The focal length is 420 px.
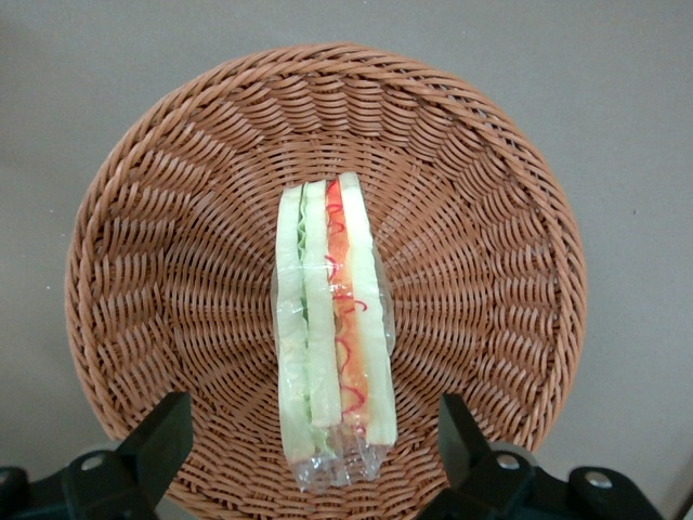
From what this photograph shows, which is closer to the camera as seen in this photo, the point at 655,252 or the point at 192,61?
the point at 192,61

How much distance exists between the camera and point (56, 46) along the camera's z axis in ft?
0.86

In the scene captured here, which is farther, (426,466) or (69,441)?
(69,441)

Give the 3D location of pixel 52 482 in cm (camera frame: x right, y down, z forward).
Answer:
(-7.3, 5.3, 10.3)

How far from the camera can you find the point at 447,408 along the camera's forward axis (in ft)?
0.44

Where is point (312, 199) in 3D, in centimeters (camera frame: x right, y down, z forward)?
(-2.0, -3.6, 22.7)

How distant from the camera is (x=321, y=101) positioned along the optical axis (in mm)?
237

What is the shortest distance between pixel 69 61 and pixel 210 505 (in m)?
0.29

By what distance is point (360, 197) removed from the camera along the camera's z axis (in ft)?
0.74

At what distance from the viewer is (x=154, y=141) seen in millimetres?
219

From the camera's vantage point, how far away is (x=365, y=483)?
0.28 meters

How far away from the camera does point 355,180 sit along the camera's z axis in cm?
23.4

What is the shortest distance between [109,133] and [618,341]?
0.38 meters

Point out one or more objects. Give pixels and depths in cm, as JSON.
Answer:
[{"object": "sandwich", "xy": [329, 325], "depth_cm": 18.6}, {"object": "reddish-brown wicker basket", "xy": [141, 271], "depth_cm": 26.1}]

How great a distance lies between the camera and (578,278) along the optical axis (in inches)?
9.03

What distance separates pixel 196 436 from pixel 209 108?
20.3cm

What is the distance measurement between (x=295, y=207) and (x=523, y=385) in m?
0.17
